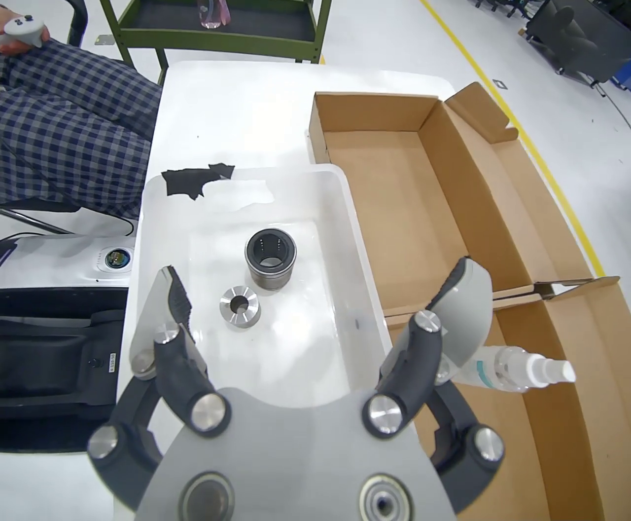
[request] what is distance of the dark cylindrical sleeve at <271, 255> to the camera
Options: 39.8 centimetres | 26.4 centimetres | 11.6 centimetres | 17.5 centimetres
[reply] 26.4 centimetres
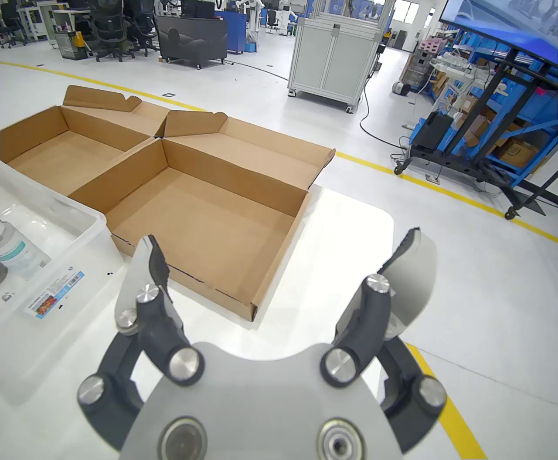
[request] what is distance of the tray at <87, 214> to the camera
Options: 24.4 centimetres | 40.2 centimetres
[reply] 24.4 centimetres
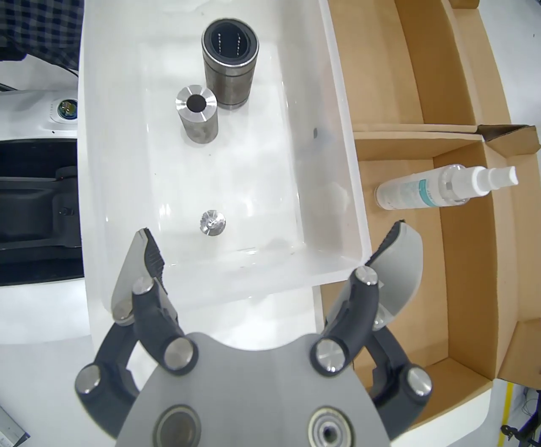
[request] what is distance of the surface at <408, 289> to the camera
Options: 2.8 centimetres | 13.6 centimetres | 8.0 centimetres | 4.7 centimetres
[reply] 8.0 centimetres
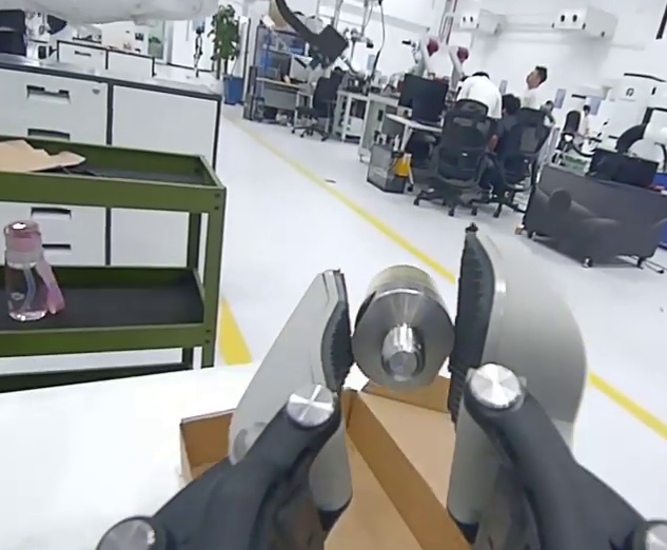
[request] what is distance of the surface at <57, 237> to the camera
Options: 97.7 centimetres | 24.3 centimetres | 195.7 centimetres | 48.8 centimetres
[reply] 195.7 centimetres
